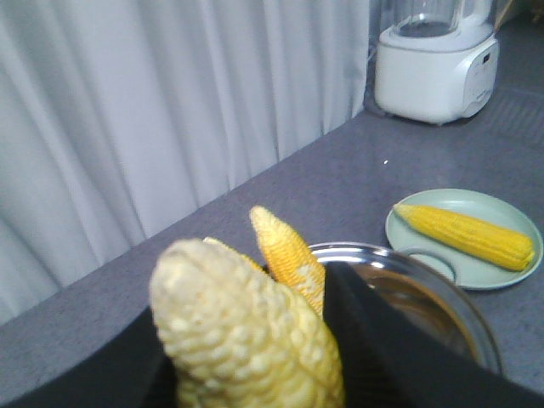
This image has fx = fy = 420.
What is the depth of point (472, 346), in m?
0.357
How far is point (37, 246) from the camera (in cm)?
60.6
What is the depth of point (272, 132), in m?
0.819
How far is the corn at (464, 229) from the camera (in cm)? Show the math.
Actual size ~ 4.8 cm
Opposite edges: (457, 248), (469, 216)
Size in the image = sqrt((469 - 457)**2 + (248 - 216)**2) = 34 px
Depth = focal length * actual size / size in the image = 420 * 4.8 / 34 = 59.3 cm
